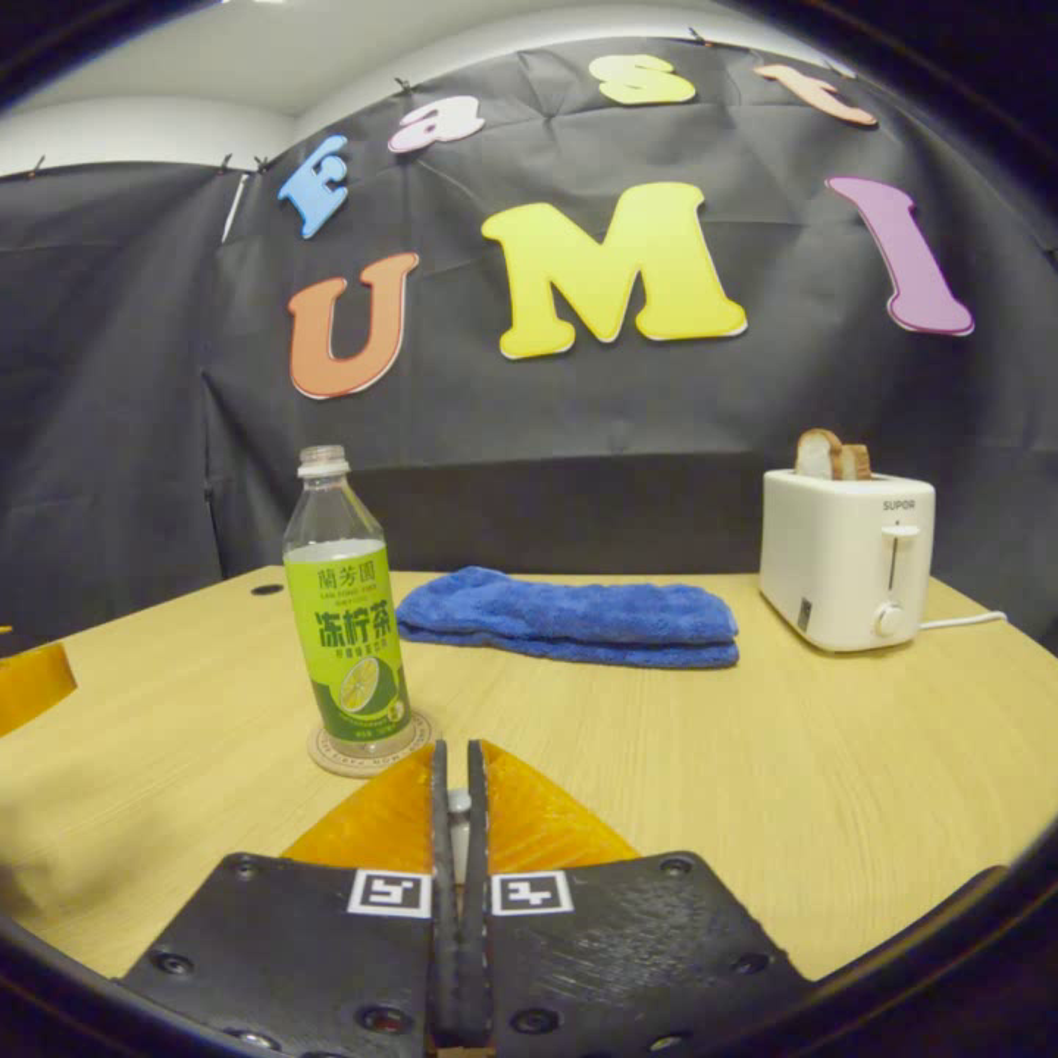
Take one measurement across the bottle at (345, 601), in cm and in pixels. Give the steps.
Physical span ~ 5.6 cm
Endpoints: (293, 610), (391, 595)
Span in the image = sqrt((391 - 293)**2 + (610 - 595)**2) = 99 px
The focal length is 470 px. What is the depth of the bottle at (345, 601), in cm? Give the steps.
Distance from the camera = focal length * physical span / span in the image = 470 * 5.6 / 99 = 26.6 cm
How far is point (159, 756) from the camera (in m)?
0.26
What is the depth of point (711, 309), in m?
0.50
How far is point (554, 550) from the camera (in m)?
0.69
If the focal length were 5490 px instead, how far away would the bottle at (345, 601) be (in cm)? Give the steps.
Distance from the camera = focal length * physical span / span in the image = 5490 * 5.6 / 99 = 310.5 cm
